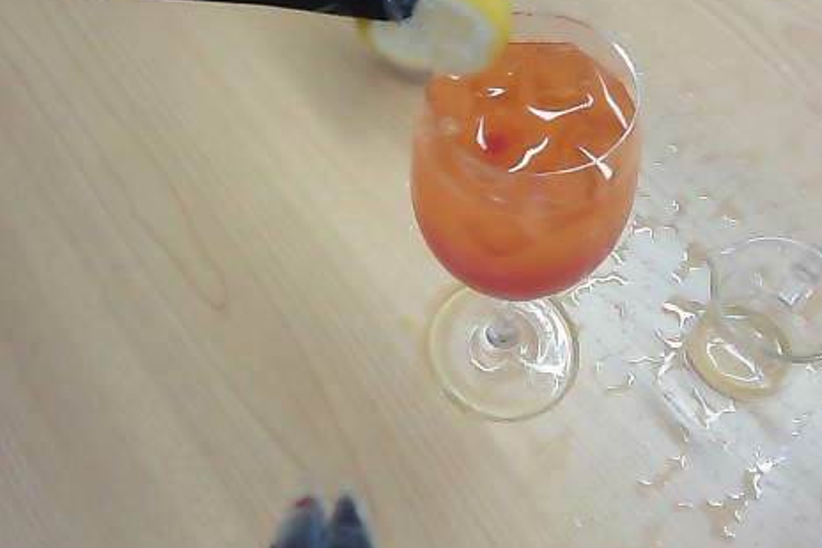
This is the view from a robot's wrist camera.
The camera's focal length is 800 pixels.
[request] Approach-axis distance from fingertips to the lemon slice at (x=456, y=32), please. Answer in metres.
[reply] Something like 0.150 m.
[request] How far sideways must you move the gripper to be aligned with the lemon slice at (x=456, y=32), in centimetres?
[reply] About 2.0 cm to the right, I think.
